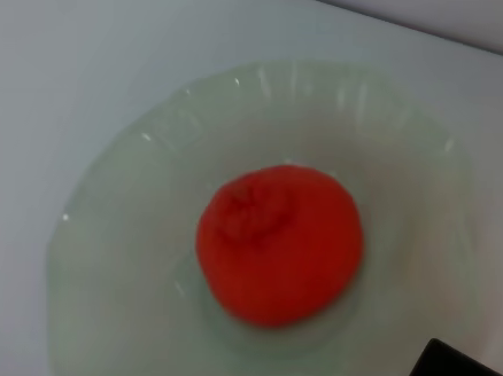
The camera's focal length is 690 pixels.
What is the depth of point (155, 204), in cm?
38.5
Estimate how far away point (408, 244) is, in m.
0.364
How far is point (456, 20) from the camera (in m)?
0.433
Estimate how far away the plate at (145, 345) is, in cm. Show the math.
Physical span ≈ 21.4 cm
Edges: (51, 243), (469, 243)
Span in the image = 469 - 51 = 418 px
Depth = focal length · physical span / span in the image = 690 · 21.4 / 418 = 35.3 cm
